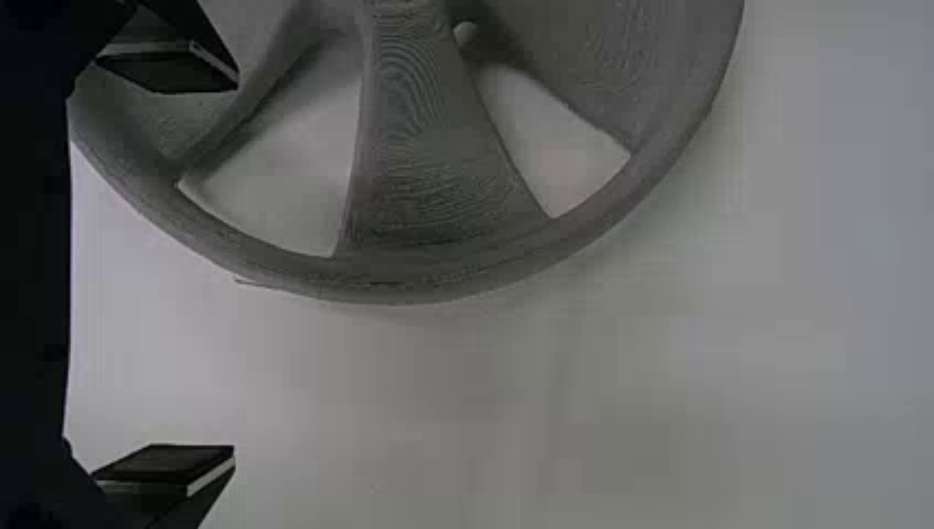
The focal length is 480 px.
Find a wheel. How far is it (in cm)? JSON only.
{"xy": [448, 232], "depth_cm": 20.8}
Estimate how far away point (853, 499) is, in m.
0.226
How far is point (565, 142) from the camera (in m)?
0.229
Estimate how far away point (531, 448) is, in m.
0.222
